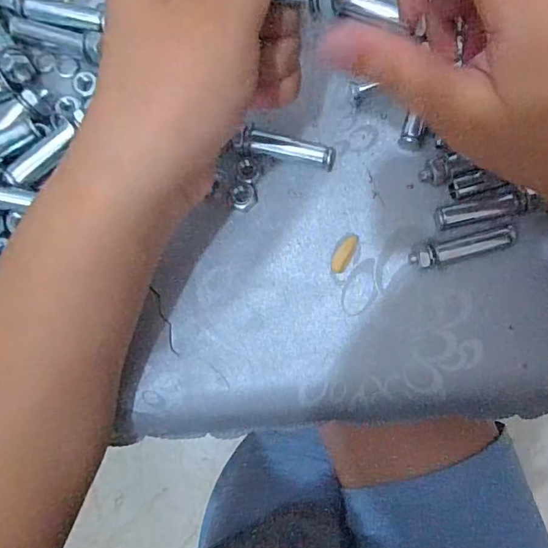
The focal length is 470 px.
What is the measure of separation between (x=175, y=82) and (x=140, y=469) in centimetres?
101.6

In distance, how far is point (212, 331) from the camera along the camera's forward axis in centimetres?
24.4

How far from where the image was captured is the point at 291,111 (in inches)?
9.82

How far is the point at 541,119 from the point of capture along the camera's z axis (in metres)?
0.148

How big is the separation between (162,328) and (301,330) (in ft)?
0.233

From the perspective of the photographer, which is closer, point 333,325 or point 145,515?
point 333,325

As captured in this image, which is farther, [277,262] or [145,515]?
[145,515]

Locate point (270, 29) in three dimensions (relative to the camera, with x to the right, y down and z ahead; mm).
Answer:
(0, -87, 177)

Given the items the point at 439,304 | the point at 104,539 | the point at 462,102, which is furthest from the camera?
the point at 104,539

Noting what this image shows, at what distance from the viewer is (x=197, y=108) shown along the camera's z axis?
159 mm

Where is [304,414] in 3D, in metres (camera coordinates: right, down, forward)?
(0.017, 0.073, 0.238)

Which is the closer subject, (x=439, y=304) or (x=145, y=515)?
(x=439, y=304)

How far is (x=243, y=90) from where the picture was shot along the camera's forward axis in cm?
16.4

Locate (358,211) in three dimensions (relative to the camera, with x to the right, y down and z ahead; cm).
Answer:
(4.5, -3.2, 24.1)

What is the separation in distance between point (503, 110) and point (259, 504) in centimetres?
39.4

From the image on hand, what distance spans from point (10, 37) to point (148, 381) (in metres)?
0.187

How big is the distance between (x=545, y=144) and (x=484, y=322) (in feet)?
0.329

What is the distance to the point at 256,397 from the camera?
0.240m

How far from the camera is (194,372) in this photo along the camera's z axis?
0.243 m

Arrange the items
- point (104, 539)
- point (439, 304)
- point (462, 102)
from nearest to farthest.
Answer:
1. point (462, 102)
2. point (439, 304)
3. point (104, 539)

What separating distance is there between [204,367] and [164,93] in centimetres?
13.5

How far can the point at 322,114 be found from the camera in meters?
0.249

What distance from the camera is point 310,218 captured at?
0.802ft
